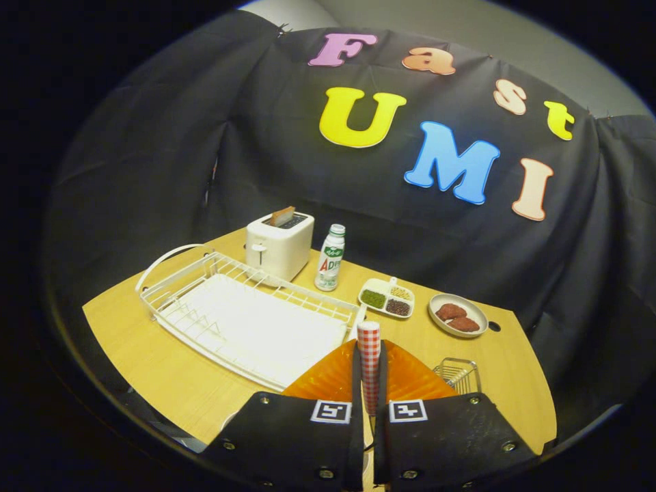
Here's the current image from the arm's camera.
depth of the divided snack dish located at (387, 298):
58cm.
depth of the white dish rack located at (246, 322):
41cm.
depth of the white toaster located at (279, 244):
49cm.
